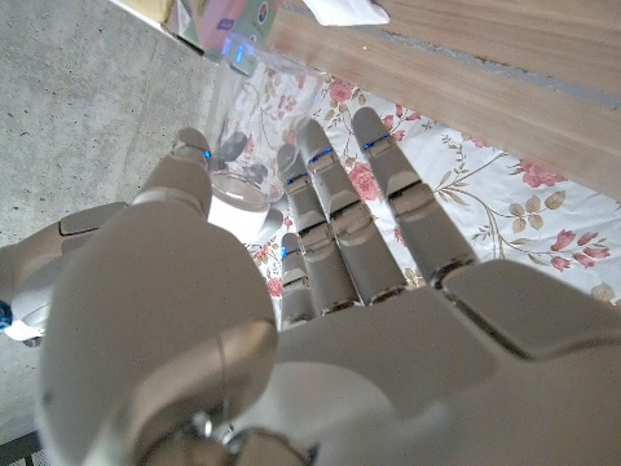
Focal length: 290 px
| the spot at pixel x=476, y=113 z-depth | 36.5 centimetres |
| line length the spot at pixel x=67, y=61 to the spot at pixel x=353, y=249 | 79.1 centimetres |
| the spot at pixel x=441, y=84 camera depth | 34.0 centimetres |
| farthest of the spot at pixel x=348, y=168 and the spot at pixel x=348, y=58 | The spot at pixel x=348, y=168 |
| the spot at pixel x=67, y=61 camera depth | 57.6 centimetres |
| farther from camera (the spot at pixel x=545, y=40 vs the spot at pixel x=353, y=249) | The spot at pixel x=545, y=40 |
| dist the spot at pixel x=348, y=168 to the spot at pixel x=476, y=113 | 27.3 centimetres |
